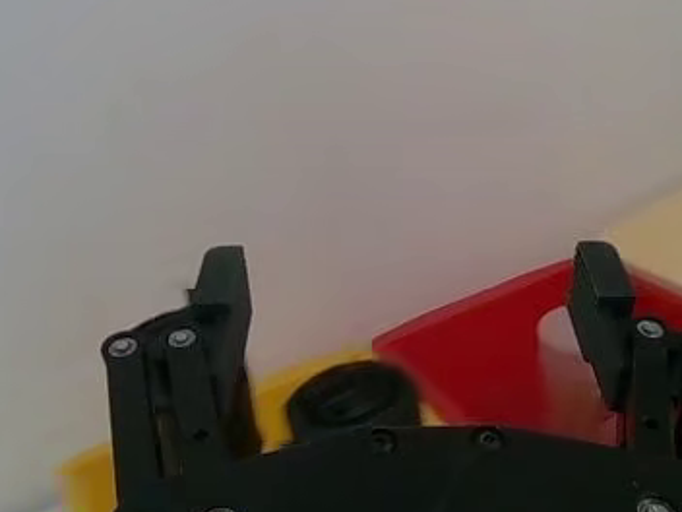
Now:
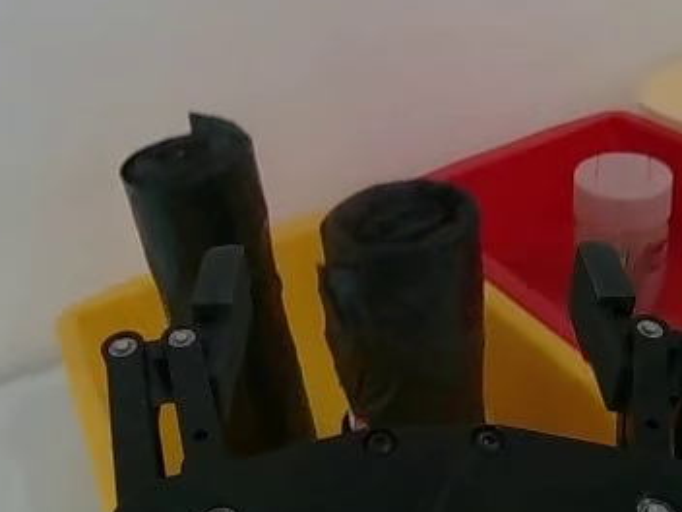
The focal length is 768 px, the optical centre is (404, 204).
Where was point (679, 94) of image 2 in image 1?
[641, 240]
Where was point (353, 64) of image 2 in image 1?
[335, 224]
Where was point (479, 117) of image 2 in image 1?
[456, 265]
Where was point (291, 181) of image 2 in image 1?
[278, 331]
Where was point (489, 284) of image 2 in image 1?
hidden
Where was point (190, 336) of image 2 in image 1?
on the gripper
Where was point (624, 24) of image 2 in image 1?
[590, 174]
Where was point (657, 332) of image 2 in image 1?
on the gripper
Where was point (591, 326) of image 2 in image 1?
on the gripper
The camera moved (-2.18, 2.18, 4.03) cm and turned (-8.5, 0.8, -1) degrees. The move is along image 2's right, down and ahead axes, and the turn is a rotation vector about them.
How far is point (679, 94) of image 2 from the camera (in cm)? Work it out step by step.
In image 1: (641, 240)
Lens distortion: small
Without the rotation = (641, 240) rotated by (8.5, -0.8, 1) degrees = (630, 130)
Shift in x = 630 - 679 = -49 px
Pixels from centre = 630 - 404 = 226 px
Depth = (focal length * move right - pixels from centre * move ahead) / shift = (768 * (-2.18) - 226 * 4.03) / (-49) = (-1674.24 - 910.78) / (-49) = -2585.02 / (-49) = 52.8 cm
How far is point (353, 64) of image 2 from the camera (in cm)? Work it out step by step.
In image 1: (335, 224)
Lens distortion: small
Without the rotation = (335, 224) rotated by (8.5, -0.8, 1) degrees = (324, 108)
Shift in y = 108 - 64 = 44 px
Pixels from centre = 108 - 204 = -96 px
Depth = (focal length * move down - pixels from centre * move ahead) / shift = (768 * 2.18 - (-96) * 4.03) / 44 = (1674.24 - (-386.88)) / 44 = 2061.12 / 44 = 46.8 cm
